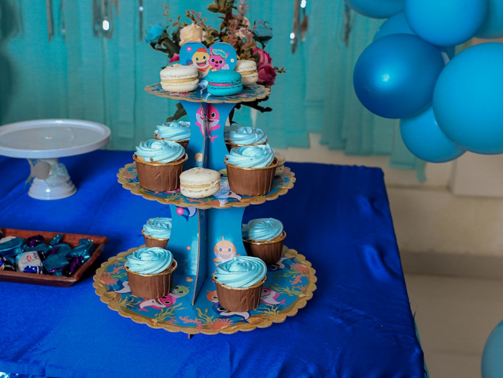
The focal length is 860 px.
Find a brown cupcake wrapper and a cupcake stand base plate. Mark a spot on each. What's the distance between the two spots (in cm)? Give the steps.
Brown cupcake wrapper: at (239, 296), depth: about 113.6 cm
Cupcake stand base plate: at (207, 306), depth: about 116.5 cm
Difference in the image plane: about 4.7 cm
Depth difference = 116.5 - 113.6 = 2.9 cm
Straight-line distance = sqrt(difference in the image plane^2 + depth difference^2) = sqrt(4.7^2 + 2.9^2) = 5.5 cm
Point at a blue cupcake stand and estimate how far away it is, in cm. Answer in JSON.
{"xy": [207, 237], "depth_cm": 122.0}
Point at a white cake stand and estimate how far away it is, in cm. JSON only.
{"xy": [47, 149], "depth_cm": 148.0}
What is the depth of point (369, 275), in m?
1.286
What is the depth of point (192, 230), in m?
1.211
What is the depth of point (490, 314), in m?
2.062
